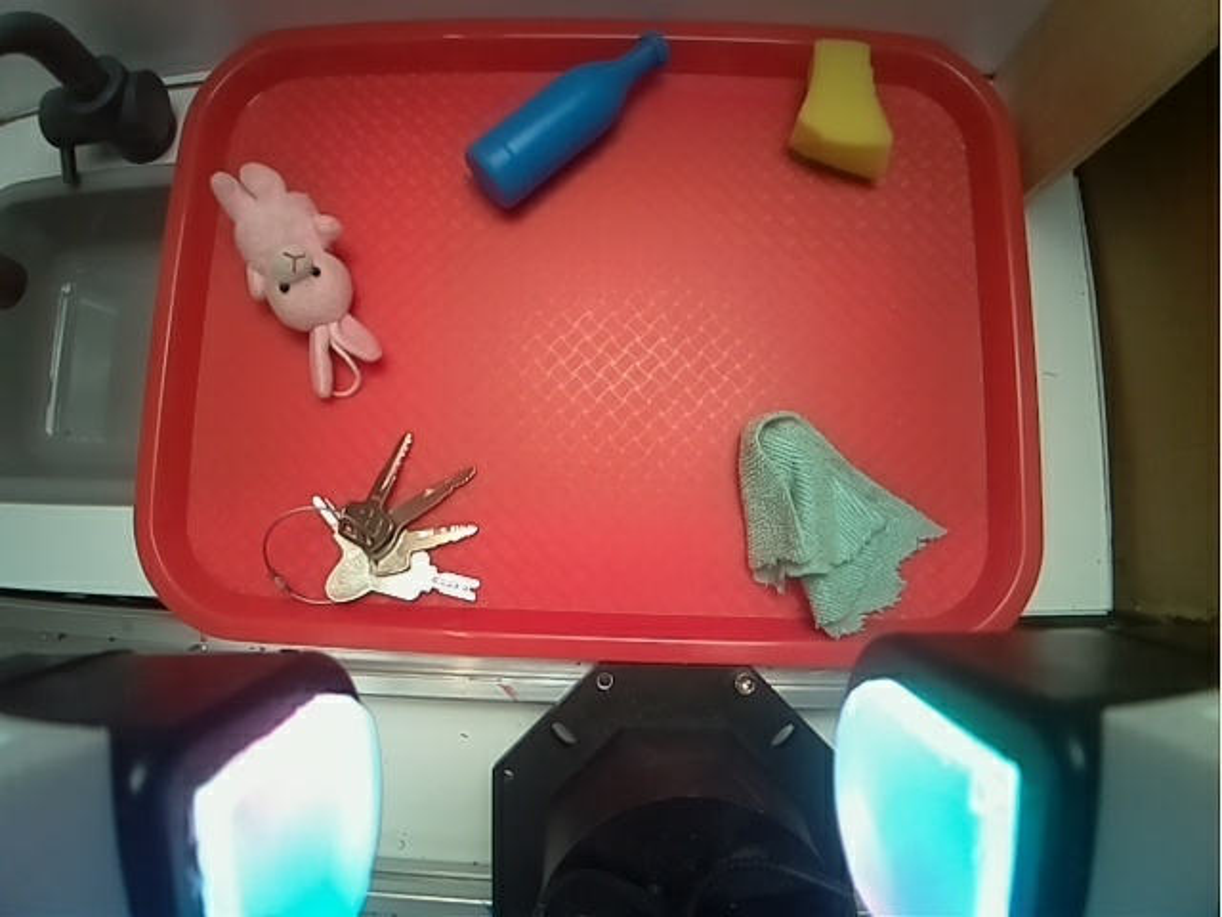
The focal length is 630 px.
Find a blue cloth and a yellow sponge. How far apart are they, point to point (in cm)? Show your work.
Blue cloth: pixel (825, 522), depth ≈ 26.8 cm
Yellow sponge: pixel (841, 113), depth ≈ 29.2 cm
Offset in the image plane ≈ 19.5 cm
Depth offset = 29.2 - 26.8 = 2.4 cm
Total distance = √(offset in the image plane² + depth offset²) = √(19.5² + 2.4²) = 19.6 cm
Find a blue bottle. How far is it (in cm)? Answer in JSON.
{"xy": [558, 125], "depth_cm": 28.9}
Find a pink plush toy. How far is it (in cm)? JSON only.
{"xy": [296, 277], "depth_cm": 28.0}
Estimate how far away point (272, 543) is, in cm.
29.2
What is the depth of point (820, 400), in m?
0.30
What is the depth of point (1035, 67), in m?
0.28
